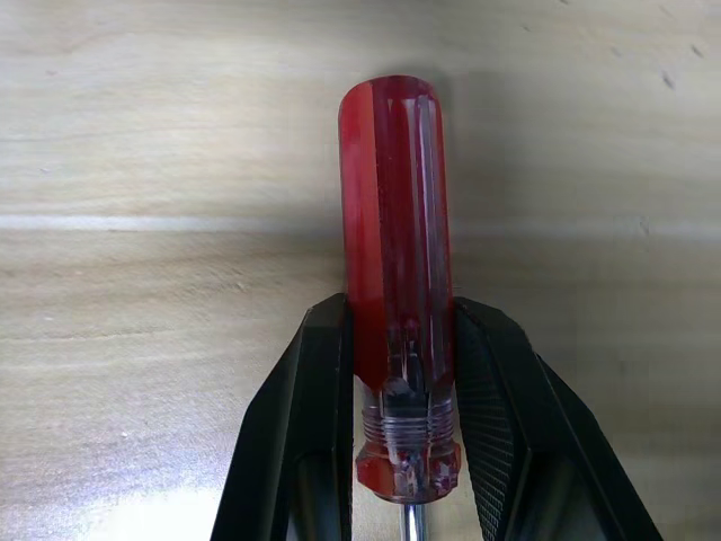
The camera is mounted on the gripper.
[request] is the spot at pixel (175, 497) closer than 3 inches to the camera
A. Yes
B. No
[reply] B
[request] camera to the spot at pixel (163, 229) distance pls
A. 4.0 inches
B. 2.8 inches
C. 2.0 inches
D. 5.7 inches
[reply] A
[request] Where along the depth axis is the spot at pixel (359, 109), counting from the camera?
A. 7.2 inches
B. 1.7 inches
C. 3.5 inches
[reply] C
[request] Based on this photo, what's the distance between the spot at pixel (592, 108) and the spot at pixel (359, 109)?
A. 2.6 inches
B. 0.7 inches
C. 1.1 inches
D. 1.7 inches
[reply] A
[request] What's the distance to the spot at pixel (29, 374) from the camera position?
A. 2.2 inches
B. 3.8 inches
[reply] B
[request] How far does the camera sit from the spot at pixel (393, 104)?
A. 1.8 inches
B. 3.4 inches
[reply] B
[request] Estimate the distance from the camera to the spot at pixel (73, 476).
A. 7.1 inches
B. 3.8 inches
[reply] B
